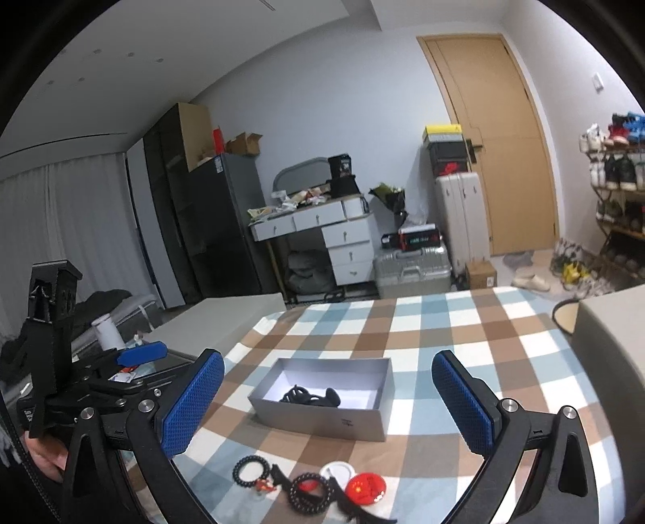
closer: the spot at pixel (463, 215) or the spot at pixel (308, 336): the spot at pixel (308, 336)
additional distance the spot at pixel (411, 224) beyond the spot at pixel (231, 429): 1.4 m
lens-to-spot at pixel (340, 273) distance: 1.9 m
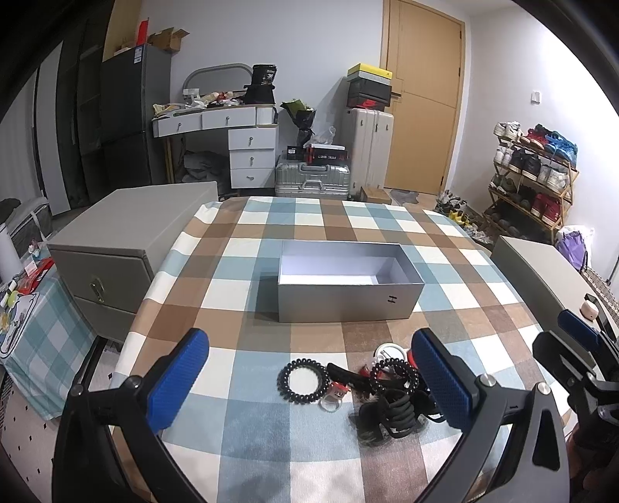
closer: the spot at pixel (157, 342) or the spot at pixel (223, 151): the spot at pixel (157, 342)
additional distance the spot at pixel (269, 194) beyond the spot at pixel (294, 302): 1.5 m
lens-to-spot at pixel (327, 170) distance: 1.4 m
